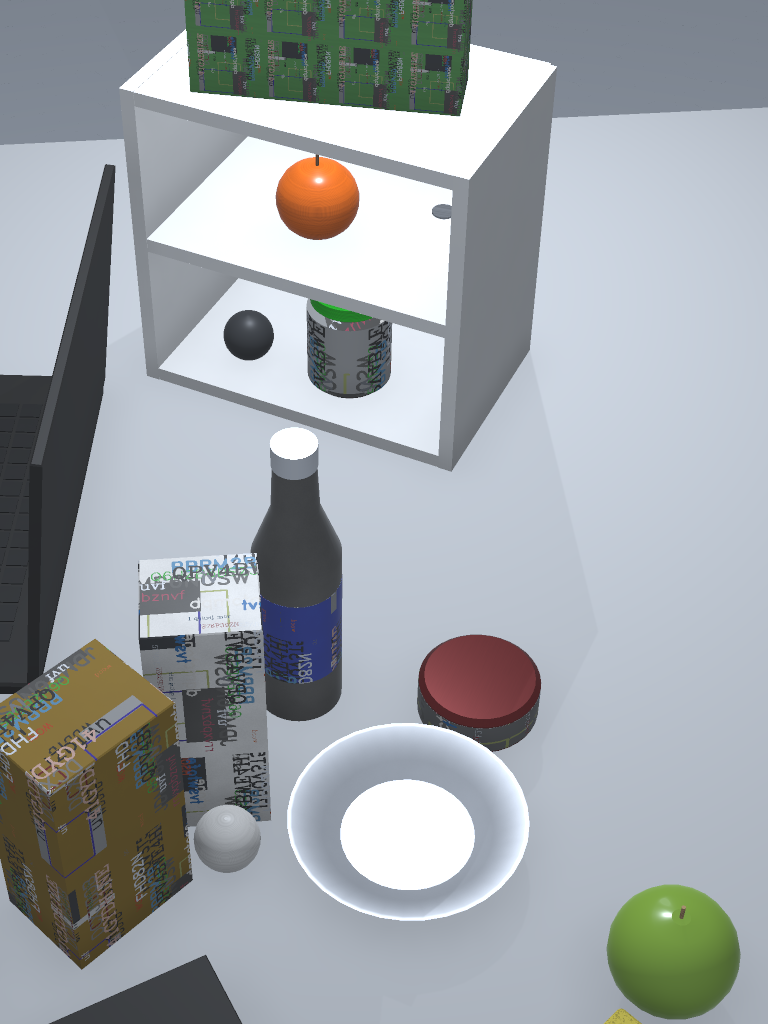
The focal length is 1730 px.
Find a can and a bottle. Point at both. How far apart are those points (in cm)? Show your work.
Can: pixel (480, 690), depth ~ 118.5 cm
Bottle: pixel (299, 585), depth ~ 111.4 cm
Offset across the image ~ 14.2 cm
Depth offset = 118.5 - 111.4 = 7.1 cm
Distance = sqrt(offset across the image**2 + depth offset**2) = sqrt(14.2**2 + 7.1**2) = 15.9 cm
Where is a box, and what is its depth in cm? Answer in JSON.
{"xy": [91, 801], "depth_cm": 97.5}
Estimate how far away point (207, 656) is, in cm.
102.8
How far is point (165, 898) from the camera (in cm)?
109.4
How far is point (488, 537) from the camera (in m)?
1.345
